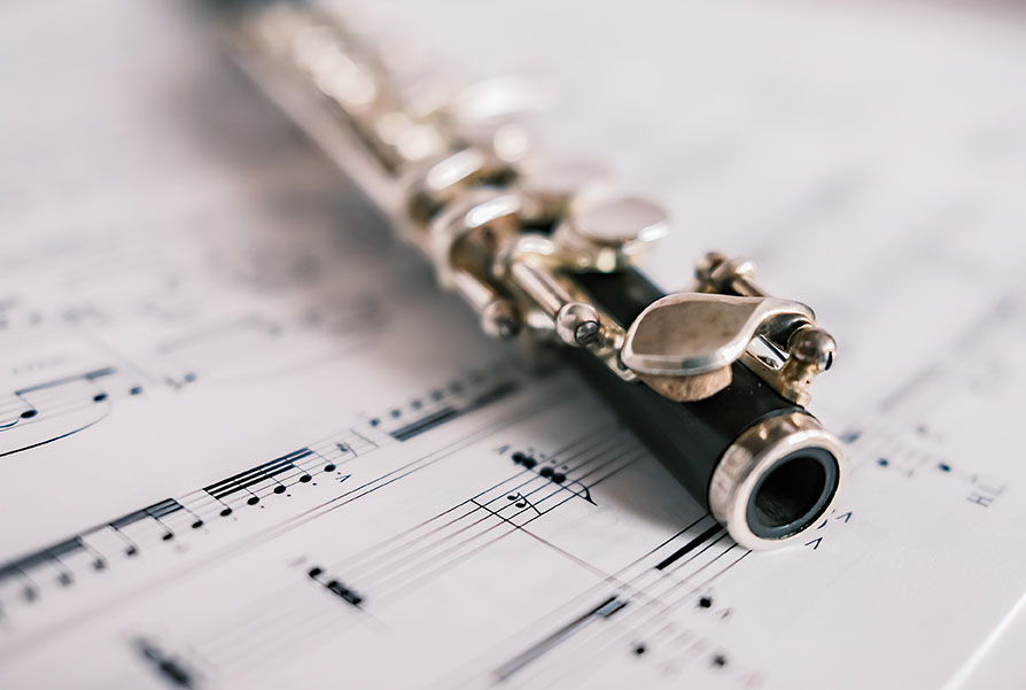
> Could you tell me how long the teardrop-shaped key at [699, 332] is in the real world? (in m)
It's 0.024m long.
> the depth at the round key at [611, 233]? (in m)
About 0.197m from the camera.
> Compute the depth of the teardrop-shaped key at [699, 332] in camera coordinates. (in m)
Roughly 0.172m from the viewpoint.
> how long is the round key at [611, 233]
(in m)
0.016m.
